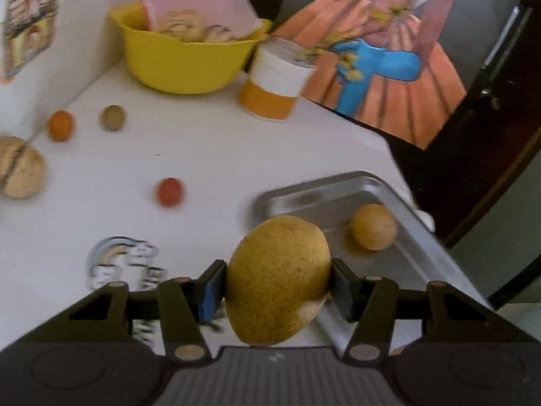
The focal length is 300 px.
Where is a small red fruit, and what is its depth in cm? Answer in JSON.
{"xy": [170, 189], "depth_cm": 23.0}
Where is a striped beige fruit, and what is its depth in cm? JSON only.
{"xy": [21, 177], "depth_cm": 15.6}
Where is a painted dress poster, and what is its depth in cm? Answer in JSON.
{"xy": [405, 35], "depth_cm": 64.1}
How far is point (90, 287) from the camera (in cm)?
16.2
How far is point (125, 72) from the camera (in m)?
0.364
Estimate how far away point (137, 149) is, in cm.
27.1
